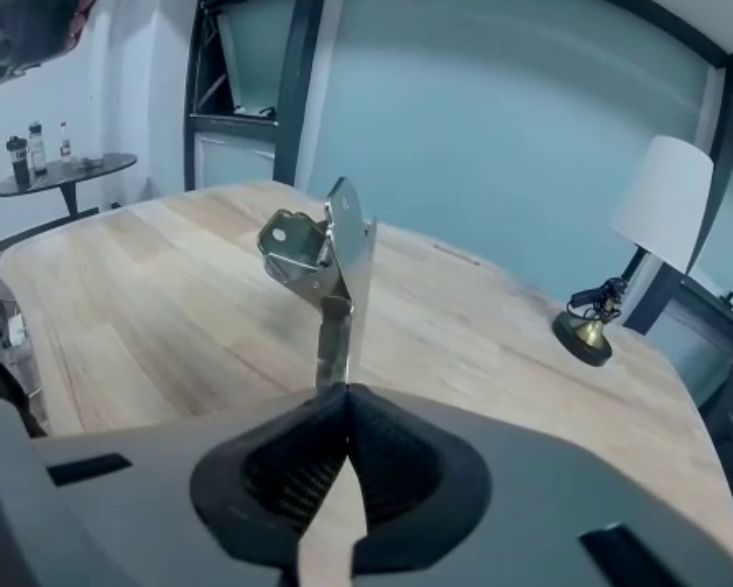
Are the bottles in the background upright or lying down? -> They are standing upright.
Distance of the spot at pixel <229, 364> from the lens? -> Roughly 0.23 m
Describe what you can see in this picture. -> A gripper with dark textured fingers holds a shiny metal bracket over a light wooden table, with a white-shaded lamp to the right and some bottles on a small dark table in the background.
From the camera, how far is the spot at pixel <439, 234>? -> Roughly 0.99 m
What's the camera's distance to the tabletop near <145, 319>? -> Roughly 0.23 m
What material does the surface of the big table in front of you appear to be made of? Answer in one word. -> Wood
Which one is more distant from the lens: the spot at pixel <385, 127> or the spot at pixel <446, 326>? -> The spot at pixel <385, 127>
